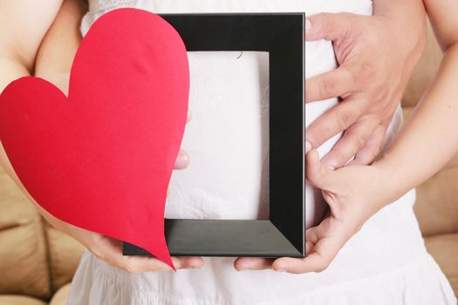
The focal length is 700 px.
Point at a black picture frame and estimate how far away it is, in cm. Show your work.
Location: (280, 138)
Opposite edges: (247, 255), (263, 13)
Span in the image = √((263 − 247)² + (255 − 13)²) = 243 px
Real span ≈ 26.0 cm
Distance = focal length × real span / span in the image = 700 × 26.0 / 243 = 74.9 cm
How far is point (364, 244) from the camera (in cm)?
88.6
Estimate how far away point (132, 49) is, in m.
0.671
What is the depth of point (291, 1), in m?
0.831
